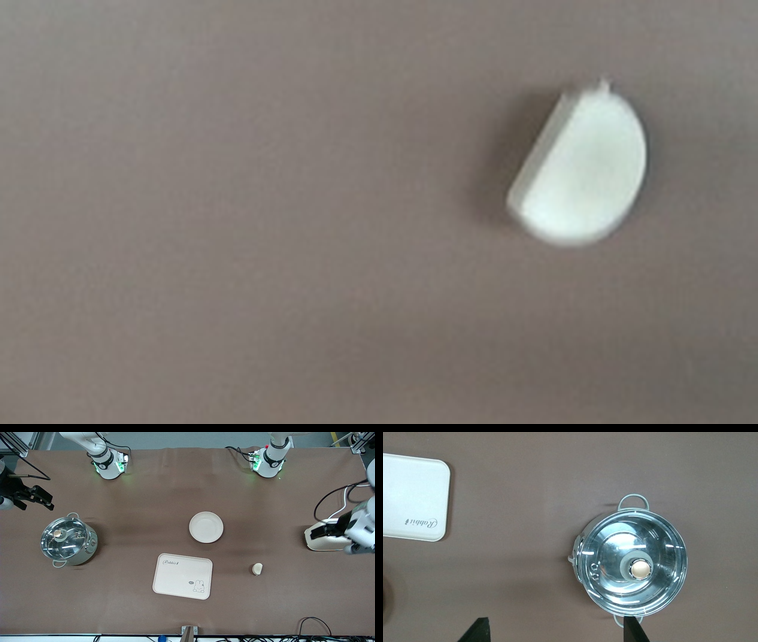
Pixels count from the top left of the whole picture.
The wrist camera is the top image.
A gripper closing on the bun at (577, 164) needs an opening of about 4.9 centimeters.
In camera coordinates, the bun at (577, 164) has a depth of 47.9 centimeters.
